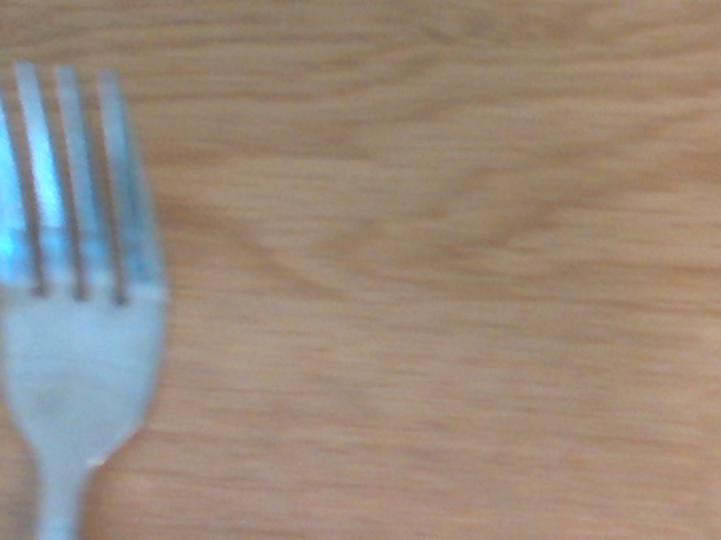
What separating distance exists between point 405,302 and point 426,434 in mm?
22

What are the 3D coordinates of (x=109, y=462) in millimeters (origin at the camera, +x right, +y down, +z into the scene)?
(-41, 32, 214)

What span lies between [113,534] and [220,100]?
74 millimetres

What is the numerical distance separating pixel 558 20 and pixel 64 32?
0.274 feet

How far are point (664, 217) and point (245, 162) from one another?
0.07 metres

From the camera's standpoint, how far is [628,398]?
208 mm

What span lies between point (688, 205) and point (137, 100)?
9.3 centimetres

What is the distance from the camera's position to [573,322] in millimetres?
210

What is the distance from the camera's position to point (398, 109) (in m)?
0.21

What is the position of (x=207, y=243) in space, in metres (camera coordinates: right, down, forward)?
(-0.026, -0.004, 0.215)

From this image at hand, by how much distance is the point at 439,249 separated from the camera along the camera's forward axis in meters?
0.21

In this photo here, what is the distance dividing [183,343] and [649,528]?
0.08m

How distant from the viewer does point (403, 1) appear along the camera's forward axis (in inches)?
8.46

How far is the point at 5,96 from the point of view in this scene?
0.22 m

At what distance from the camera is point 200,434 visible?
213mm

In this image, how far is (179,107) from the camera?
0.712ft

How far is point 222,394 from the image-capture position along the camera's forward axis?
213mm

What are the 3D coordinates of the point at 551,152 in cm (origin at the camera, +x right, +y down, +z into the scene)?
(3.2, -1.9, 21.1)
